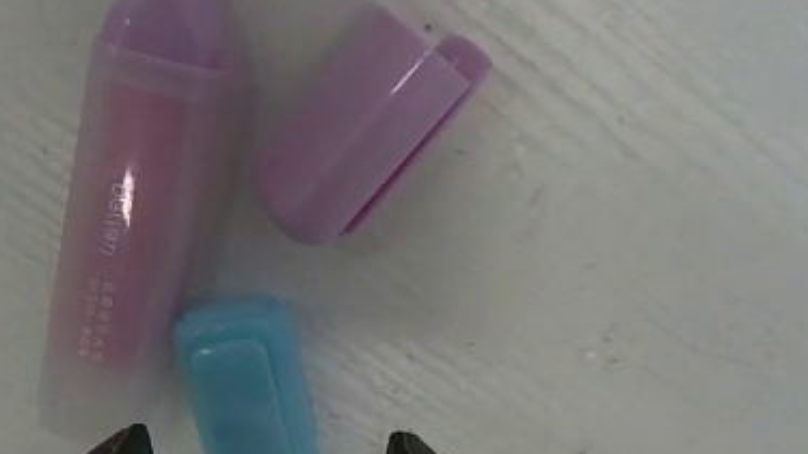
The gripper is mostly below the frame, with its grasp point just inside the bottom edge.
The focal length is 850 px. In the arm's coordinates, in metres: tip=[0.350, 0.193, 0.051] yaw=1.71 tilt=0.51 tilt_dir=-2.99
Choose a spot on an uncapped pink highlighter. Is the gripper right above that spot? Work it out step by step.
Uncapped pink highlighter: at (130, 189)
Where the gripper would land: (272, 401)
Gap right in the image ≈ -0.026 m
Gap up in the image ≈ 0.041 m
Image right, in the arm's axes = (cos(yaw), sin(yaw)) = (cos(1.71), sin(1.71)) = (-0.139, 0.990)
Image up, in the arm's axes = (-sin(yaw), cos(yaw)) = (-0.990, -0.139)
Move = gap right · image right + gap up · image up = -0.026 · (-0.139, 0.990) + 0.041 · (-0.990, -0.139) = (-0.037, -0.031) m
New position = tip + move = (0.350, 0.193) + (-0.037, -0.031) = (0.313, 0.162) m
Length of the move = √((-0.037)² + (-0.031)²) = 0.048 m
Lined up (within 0.02 m)? 0.048 ≥ 0.02, so no
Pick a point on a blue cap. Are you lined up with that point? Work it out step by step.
Blue cap: at (245, 405)
Where the gripper would land: (272, 401)
Gap right in the image ≈ -0.006 m
Gap up in the image ≈ -0.001 m
Image right, in the arm's axes = (cos(yaw), sin(yaw)) = (cos(1.71), sin(1.71)) = (-0.139, 0.990)
Image up, in the arm's axes = (-sin(yaw), cos(yaw)) = (-0.990, -0.139)
Move = gap right · image right + gap up · image up = -0.006 · (-0.139, 0.990) + (-0.001) · (-0.990, -0.139) = (0.002, -0.006) m
New position = tip + move = (0.350, 0.193) + (0.002, -0.006) = (0.352, 0.187) m
Length of the move = √(0.002² + (-0.006)²) = 0.006 m
Lined up (within 0.02 m)? 0.006 < 0.02, so yes
